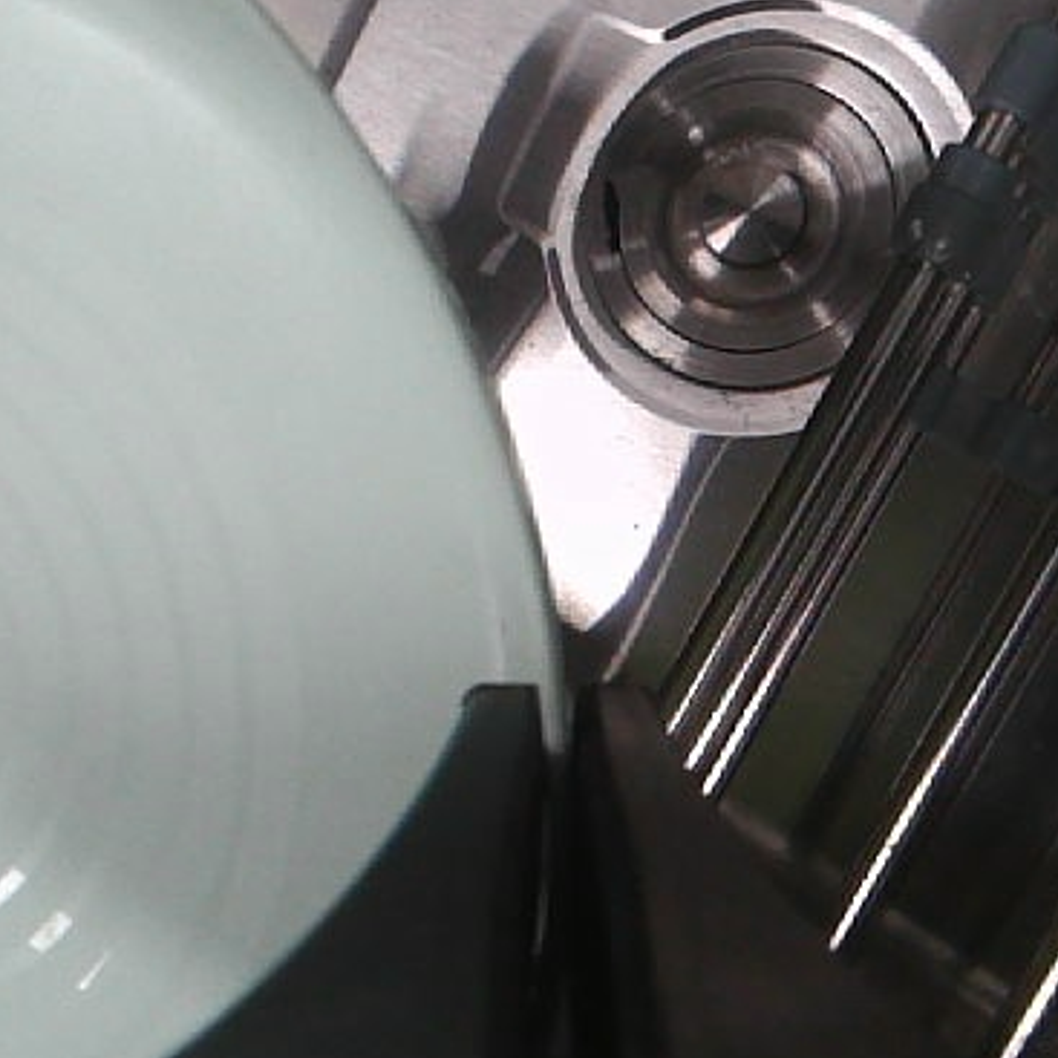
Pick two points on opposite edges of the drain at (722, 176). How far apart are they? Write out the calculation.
Physical span ≈ 13.9 cm
Opposite edges: (615, 378), (814, 4)
Apparent span = √((814 - 615)² + (378 - 4)²) = 424 px
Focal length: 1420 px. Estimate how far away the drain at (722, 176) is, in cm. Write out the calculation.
Distance = focal length × physical span / apparent span = 1420 × 13.9 / 424 = 46.6 cm
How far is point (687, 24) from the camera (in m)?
0.484
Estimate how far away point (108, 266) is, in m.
0.149
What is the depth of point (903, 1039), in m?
0.069
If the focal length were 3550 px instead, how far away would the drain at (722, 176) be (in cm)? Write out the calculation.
Distance = focal length × physical span / apparent span = 3550 × 13.9 / 424 = 116.4 cm
